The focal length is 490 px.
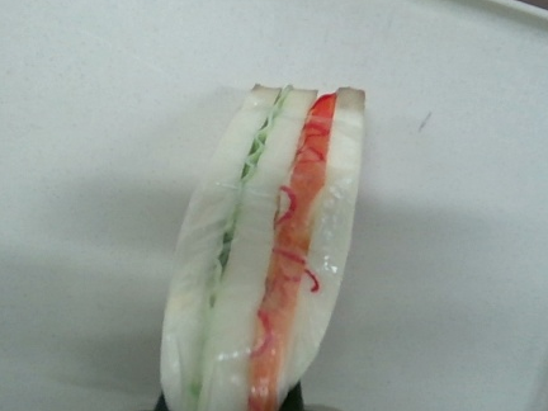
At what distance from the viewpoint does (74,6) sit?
19.9cm

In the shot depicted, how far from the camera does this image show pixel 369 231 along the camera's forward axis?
0.740ft

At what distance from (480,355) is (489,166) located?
0.10m

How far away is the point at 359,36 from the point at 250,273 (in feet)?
0.41

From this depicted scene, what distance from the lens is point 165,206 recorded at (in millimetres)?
216

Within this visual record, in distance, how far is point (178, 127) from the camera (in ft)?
0.69

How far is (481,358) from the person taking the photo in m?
0.24

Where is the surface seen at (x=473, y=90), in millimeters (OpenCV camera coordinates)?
(88, -51, 218)

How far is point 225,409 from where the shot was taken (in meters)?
0.12

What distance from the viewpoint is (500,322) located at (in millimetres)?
240

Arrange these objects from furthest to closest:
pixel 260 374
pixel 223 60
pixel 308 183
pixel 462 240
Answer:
1. pixel 462 240
2. pixel 223 60
3. pixel 308 183
4. pixel 260 374

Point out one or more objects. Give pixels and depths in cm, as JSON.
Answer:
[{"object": "cream tray", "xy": [20, 105], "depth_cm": 20.4}, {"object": "sandwich", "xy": [261, 283], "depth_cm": 13.3}]

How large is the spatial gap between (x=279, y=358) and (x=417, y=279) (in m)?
0.13

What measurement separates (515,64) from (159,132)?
0.16 metres

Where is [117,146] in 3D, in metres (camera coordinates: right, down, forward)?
(-0.066, -0.025, 0.210)

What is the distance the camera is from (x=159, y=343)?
228 millimetres

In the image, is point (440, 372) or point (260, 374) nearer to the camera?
point (260, 374)

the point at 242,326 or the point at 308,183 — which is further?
the point at 308,183
